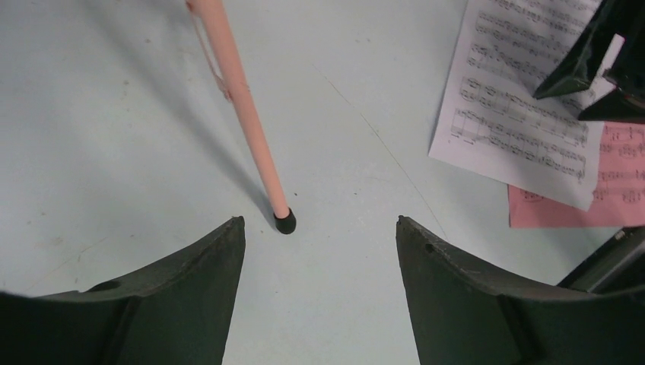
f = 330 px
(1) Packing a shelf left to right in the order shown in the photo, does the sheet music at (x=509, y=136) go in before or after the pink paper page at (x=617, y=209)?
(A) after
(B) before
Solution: B
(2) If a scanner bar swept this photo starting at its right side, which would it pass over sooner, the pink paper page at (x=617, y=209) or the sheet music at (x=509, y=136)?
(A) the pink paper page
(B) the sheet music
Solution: A
